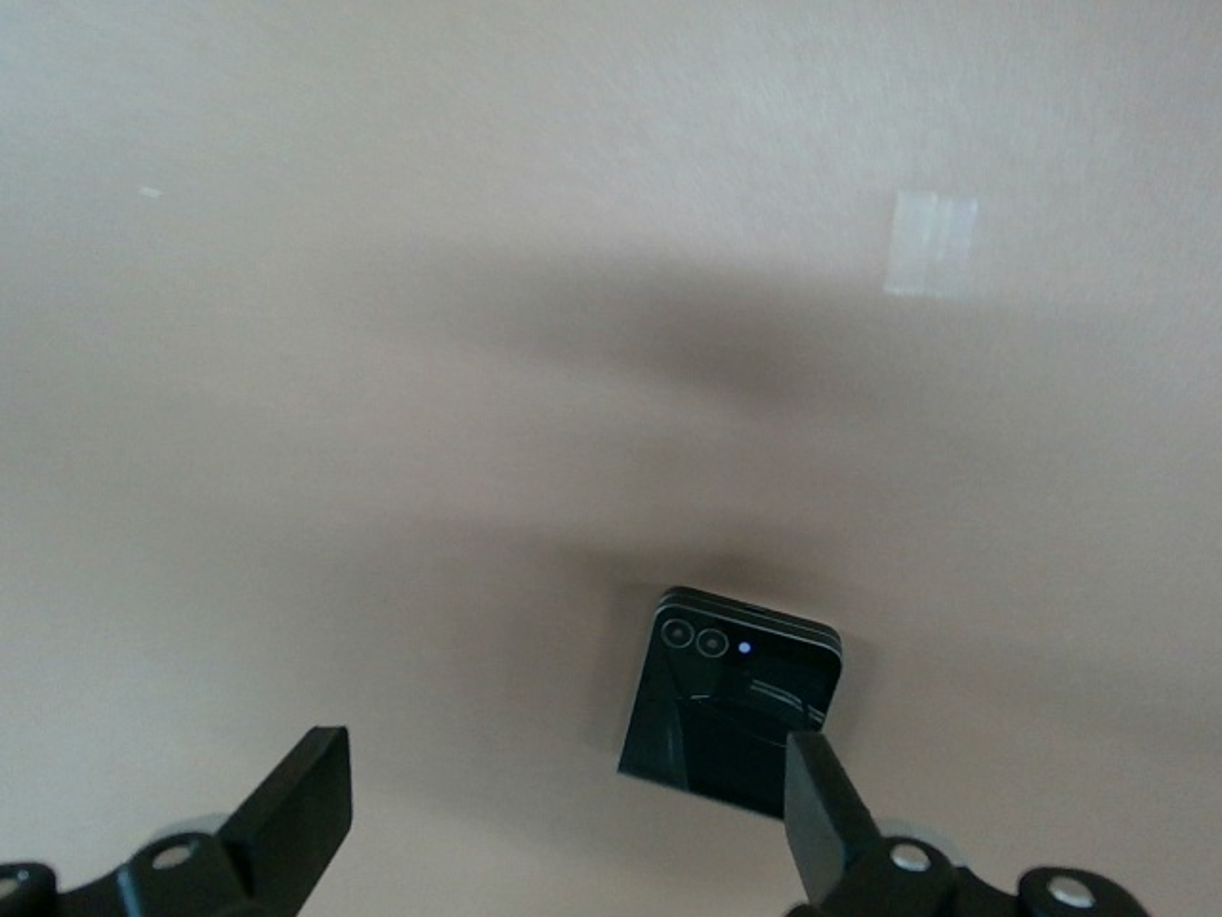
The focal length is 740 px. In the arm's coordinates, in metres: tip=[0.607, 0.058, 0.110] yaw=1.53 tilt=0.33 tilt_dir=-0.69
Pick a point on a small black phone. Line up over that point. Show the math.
Small black phone: at (739, 677)
Where the gripper would land: (654, 523)
Gap right in the picture ≈ 0.035 m
Gap up in the picture ≈ -0.054 m
Picture right, in the arm's axes = (cos(yaw), sin(yaw)) = (cos(1.53), sin(1.53)) = (0.041, 0.999)
Picture up, in the arm's axes = (-sin(yaw), cos(yaw)) = (-0.999, 0.041)
Move = gap right × picture right + gap up × picture up = 0.035 × (0.041, 0.999) + (-0.054) × (-0.999, 0.041) = (0.055, 0.033) m
Goal = tip + move = (0.607, 0.058) + (0.055, 0.033) = (0.662, 0.091) m
Distance to move = √(0.055² + 0.033²) = 0.064 m
Already lined up (within 0.02 m)? 0.064 ≥ 0.02, so no
